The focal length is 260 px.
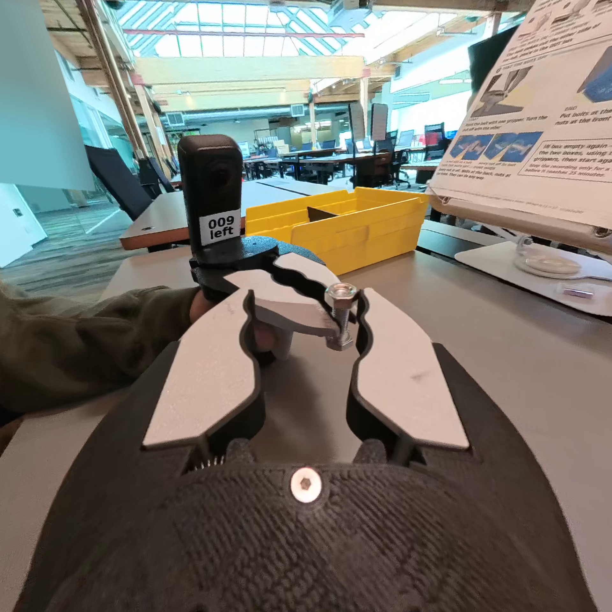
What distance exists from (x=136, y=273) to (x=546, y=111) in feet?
2.291

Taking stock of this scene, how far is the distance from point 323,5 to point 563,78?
5.729 meters

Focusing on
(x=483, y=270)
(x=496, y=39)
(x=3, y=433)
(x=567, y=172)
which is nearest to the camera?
(x=3, y=433)

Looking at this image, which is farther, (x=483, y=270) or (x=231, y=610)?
(x=483, y=270)

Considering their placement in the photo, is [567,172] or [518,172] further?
[518,172]

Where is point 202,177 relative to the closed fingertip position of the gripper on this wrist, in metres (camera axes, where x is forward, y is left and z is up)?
(0.042, 0.075, 0.086)

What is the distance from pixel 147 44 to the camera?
4.906 metres

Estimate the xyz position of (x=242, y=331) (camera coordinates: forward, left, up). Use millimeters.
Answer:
(96, 24, -10)

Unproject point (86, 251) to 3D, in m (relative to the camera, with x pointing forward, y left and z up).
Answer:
(3.530, 3.013, 0.756)

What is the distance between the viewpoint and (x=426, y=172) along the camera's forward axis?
6.614 ft

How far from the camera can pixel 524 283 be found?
0.357 meters

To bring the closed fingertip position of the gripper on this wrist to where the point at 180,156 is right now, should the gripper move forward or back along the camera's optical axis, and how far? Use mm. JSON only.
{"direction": "forward", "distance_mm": 35}

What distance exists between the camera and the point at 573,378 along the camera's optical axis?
0.732 feet

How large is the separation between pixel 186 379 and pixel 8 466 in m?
0.257

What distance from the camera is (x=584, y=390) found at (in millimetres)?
212

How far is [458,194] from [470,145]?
80 millimetres

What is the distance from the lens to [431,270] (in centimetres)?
42.9

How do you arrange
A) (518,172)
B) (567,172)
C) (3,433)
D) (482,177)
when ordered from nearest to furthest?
(3,433), (567,172), (518,172), (482,177)

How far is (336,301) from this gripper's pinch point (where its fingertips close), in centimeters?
1.9

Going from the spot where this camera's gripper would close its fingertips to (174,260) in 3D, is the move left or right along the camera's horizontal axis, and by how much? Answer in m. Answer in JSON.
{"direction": "left", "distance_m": 0.303}

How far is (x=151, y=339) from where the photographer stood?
25.2 centimetres

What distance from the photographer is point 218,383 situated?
0.075m

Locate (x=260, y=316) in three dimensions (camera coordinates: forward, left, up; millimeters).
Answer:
(163, 29, -7)

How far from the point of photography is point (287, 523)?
45 mm

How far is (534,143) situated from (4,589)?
579 mm

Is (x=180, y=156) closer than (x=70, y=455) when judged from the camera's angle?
Yes

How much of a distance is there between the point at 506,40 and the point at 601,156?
5.526ft
